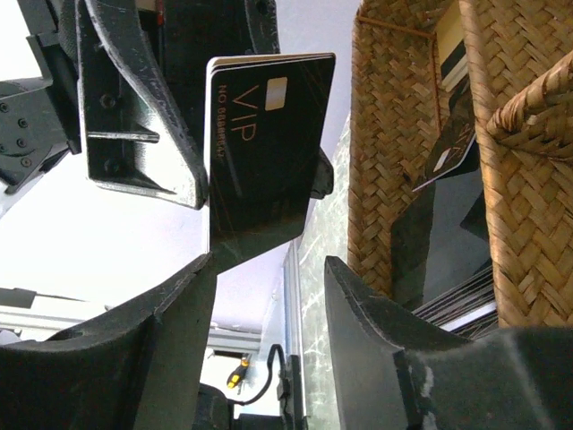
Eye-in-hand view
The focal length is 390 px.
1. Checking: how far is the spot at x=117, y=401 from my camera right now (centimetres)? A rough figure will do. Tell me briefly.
About 6 cm from the camera.
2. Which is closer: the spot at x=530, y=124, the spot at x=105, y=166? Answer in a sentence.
The spot at x=530, y=124 is closer to the camera.
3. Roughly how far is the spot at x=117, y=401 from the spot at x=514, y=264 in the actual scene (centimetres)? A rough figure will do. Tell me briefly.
approx 9 cm
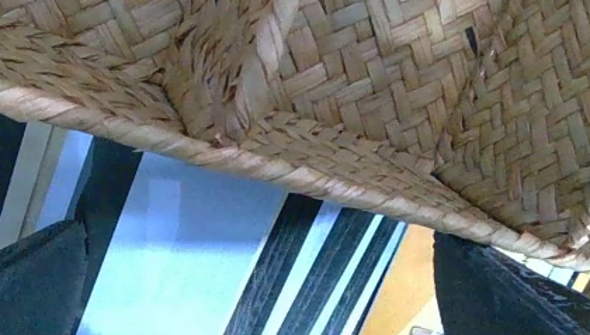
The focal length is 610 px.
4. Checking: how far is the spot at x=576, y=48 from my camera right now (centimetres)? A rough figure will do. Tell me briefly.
About 15 cm from the camera.
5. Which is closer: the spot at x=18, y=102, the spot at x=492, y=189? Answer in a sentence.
The spot at x=18, y=102 is closer to the camera.
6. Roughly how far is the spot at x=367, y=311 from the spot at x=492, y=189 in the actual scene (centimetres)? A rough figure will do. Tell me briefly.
approx 5 cm
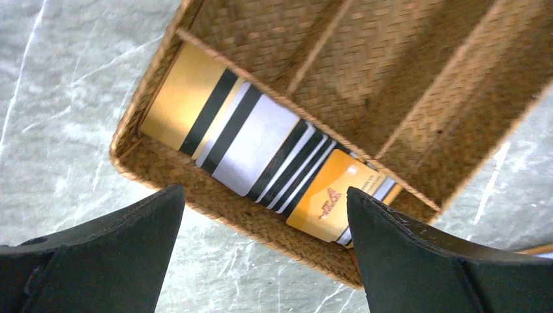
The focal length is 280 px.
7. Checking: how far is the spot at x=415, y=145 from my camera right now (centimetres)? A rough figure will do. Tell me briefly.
About 28 cm from the camera.
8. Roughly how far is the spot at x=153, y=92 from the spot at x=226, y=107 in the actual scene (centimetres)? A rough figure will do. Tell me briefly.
approx 6 cm
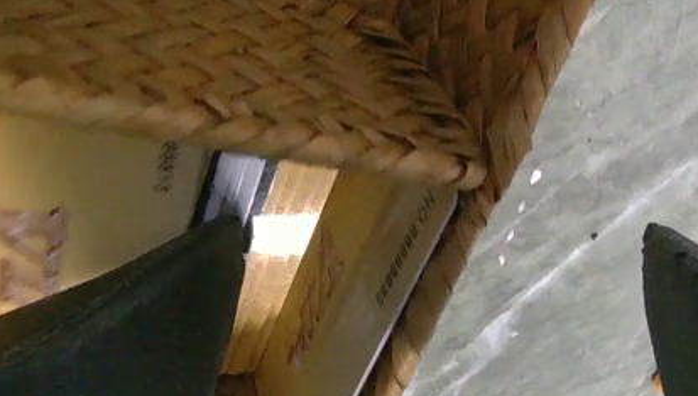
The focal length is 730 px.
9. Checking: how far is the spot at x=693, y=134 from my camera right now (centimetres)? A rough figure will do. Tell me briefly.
About 21 cm from the camera.
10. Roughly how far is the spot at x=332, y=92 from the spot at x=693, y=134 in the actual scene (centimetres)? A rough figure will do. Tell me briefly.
approx 14 cm
